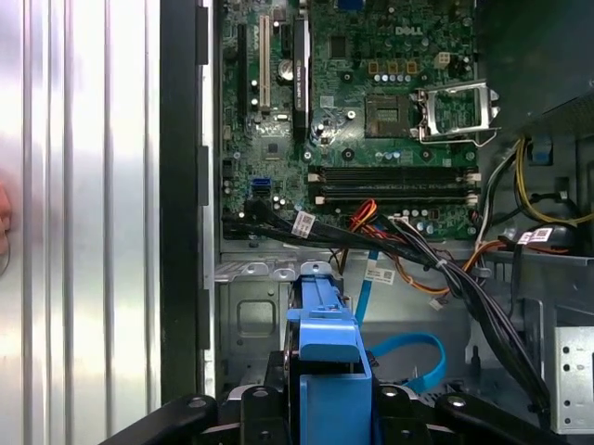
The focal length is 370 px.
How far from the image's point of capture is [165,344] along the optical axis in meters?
0.187

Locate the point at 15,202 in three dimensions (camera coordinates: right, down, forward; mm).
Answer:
(-277, -24, 361)

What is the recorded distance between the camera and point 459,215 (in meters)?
0.353

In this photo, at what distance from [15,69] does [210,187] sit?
0.316 m

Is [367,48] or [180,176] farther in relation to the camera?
[367,48]

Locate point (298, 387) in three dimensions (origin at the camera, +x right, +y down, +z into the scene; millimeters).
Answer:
(1, 50, 114)

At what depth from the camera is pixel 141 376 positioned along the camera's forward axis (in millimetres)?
363

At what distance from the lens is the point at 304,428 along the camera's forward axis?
0.107m

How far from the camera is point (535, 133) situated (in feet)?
1.075

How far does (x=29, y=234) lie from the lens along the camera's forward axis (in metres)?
0.361

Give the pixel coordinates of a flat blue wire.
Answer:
(438, 357)

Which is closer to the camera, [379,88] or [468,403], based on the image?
[468,403]

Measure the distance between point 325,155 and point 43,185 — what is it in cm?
28.0

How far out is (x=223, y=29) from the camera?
1.147 ft

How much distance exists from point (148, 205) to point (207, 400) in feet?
0.965

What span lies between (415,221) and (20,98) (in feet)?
1.326

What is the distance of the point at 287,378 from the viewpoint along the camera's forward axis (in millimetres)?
121

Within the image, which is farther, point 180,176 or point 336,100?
point 336,100
